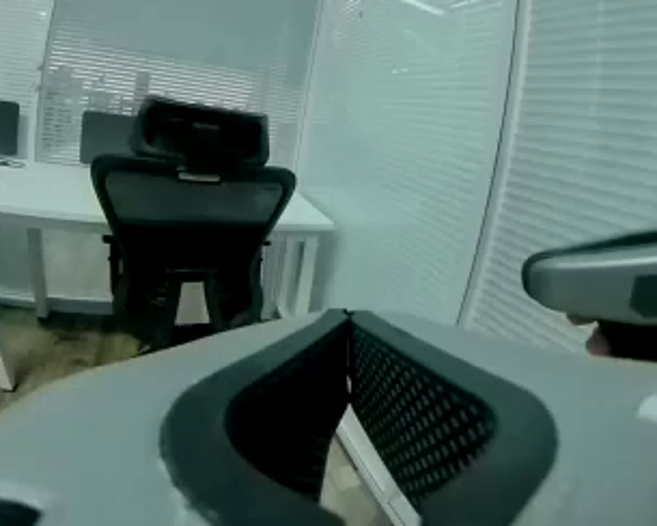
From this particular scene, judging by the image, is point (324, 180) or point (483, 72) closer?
point (483, 72)

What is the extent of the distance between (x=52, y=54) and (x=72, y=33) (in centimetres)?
12.9

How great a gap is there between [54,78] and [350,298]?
5.056 ft

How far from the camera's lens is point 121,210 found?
76.7 centimetres

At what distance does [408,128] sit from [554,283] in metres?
0.795

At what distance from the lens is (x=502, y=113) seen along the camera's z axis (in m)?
0.557

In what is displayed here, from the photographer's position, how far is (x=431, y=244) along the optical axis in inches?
31.15

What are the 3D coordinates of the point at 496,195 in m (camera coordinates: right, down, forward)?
(0.344, -0.124, 0.609)

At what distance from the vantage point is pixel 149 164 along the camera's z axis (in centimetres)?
68.1

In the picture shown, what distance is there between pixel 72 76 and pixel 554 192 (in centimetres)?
176.0

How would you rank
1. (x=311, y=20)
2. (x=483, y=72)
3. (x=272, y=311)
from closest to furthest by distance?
1. (x=483, y=72)
2. (x=311, y=20)
3. (x=272, y=311)

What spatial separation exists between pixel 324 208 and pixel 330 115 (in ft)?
1.261

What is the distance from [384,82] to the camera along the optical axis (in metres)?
0.893

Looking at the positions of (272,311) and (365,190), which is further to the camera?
(272,311)

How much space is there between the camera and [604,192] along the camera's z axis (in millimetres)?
422

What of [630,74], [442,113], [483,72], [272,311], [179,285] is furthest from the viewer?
[272,311]

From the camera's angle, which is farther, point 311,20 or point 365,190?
point 311,20

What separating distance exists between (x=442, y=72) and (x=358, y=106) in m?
0.409

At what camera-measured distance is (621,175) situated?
1.277 ft

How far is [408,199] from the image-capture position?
85.3 centimetres

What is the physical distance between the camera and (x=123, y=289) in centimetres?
96.9

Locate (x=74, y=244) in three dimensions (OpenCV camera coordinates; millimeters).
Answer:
(-1252, -12, 1428)

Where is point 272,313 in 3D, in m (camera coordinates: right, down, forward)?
(-0.298, 0.276, 1.804)
